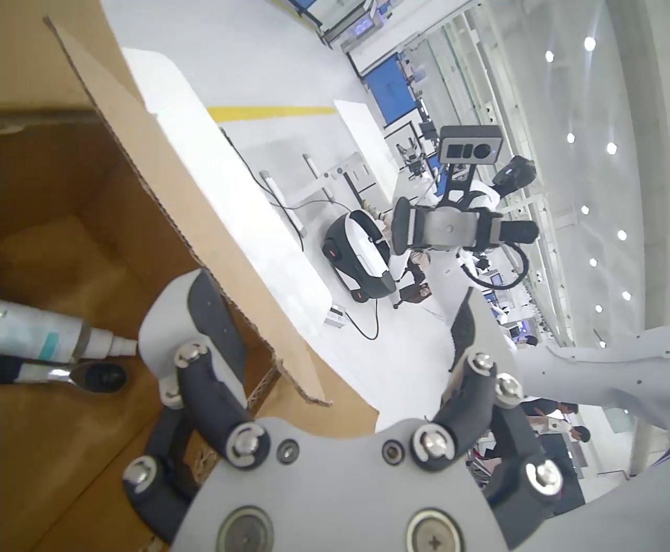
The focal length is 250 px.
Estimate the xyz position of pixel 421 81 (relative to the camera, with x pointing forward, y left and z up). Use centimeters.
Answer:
(533.0, -172.7, 429.6)

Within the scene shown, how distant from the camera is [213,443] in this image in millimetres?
62

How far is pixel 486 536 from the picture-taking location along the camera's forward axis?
0.143 ft

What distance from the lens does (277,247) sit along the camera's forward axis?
0.513 meters

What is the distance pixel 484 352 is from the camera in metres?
0.087

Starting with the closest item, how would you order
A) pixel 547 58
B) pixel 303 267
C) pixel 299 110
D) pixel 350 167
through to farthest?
pixel 303 267 → pixel 350 167 → pixel 299 110 → pixel 547 58

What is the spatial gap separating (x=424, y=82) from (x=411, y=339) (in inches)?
224.52

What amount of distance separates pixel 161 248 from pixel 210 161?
257 mm

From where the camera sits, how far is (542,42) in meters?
4.418

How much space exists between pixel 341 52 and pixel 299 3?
162.3cm

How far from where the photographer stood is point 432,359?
3.184m

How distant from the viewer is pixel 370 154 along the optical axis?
140.8 centimetres

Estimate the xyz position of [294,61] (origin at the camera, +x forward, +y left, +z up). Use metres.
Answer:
(2.747, 0.546, 2.453)

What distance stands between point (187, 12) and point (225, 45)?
0.304 m

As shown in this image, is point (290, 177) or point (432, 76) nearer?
point (290, 177)

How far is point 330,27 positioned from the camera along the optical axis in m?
4.068

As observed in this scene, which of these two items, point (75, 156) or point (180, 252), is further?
point (180, 252)

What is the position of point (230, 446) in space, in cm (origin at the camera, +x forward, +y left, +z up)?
(5.7, 2.6, -4.0)

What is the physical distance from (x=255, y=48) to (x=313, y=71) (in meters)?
1.232

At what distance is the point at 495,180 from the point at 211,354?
6.464ft

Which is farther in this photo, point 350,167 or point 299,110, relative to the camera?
point 299,110

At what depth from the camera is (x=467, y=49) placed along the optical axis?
4819 millimetres

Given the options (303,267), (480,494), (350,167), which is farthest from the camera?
(350,167)
